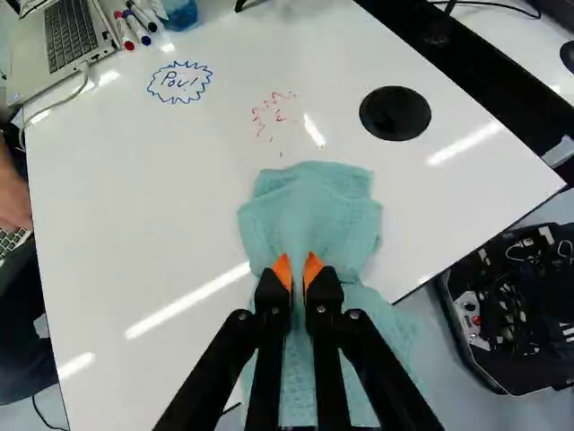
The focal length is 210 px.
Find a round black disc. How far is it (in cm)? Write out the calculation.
Position in the image: (394, 112)
Edge pixels: (359, 113), (430, 113)
Size in the image = 430 − 359 = 71 px
Actual size ≈ 9.1 cm
Distance = focal length × actual size ÷ size in the image = 210 × 9.1 ÷ 71 = 26.9 cm
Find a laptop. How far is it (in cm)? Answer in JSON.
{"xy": [67, 36], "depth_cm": 39.5}
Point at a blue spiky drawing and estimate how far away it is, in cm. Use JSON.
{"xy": [179, 83], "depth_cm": 33.9}
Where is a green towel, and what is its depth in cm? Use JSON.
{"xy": [314, 202], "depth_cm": 21.7}
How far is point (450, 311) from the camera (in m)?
0.810
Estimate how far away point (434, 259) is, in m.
0.221
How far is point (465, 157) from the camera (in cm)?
25.1
